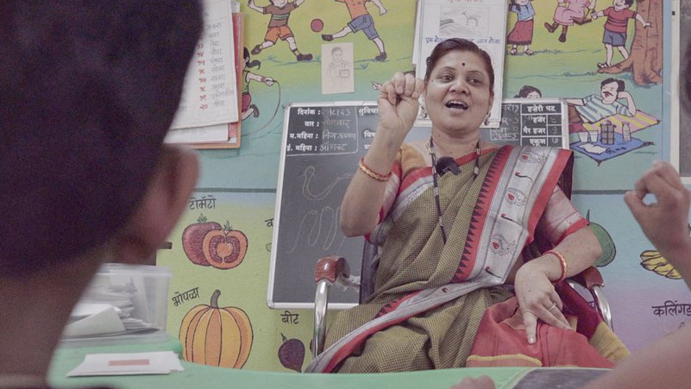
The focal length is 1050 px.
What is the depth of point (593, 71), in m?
3.473
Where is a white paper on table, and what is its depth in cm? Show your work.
Position in the image: (128, 364)
Edges: (65, 374), (179, 361)
Apparent span = sqrt((179 - 65)^2 + (374 - 361)^2) = 115 px
Actual span: about 19.1 cm
Depth = focal length * actual span / apparent span = 1050 * 19.1 / 115 = 174.4 cm
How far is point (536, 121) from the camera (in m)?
3.451
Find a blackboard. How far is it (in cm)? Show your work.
Position in the image: (332, 171)
Edges: (275, 228), (552, 98)
Apparent span = sqrt((552 - 275)^2 + (228 - 98)^2) = 306 px
Actual span: about 100.4 cm
Depth = focal length * actual span / apparent span = 1050 * 100.4 / 306 = 344.5 cm
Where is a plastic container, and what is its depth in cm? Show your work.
Position in the image: (127, 304)
Edges: (60, 344), (172, 274)
Apparent span = sqrt((172 - 60)^2 + (344 - 274)^2) = 132 px
Actual span: about 26.6 cm
Depth = focal length * actual span / apparent span = 1050 * 26.6 / 132 = 211.6 cm
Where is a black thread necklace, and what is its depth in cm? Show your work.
Position in the image: (436, 185)
Edges: (443, 242), (477, 138)
Apparent span = sqrt((477 - 443)^2 + (242 - 138)^2) = 109 px
Actual span: about 25.1 cm
Depth = focal length * actual span / apparent span = 1050 * 25.1 / 109 = 241.8 cm
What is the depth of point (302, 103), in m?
3.549
